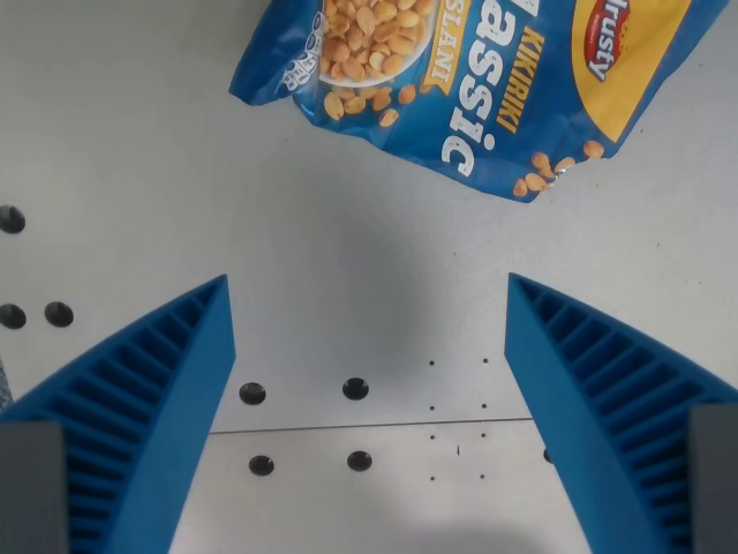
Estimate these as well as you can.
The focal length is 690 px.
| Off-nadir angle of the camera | 24° |
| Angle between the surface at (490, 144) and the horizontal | 17° |
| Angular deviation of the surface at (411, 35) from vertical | 79° |
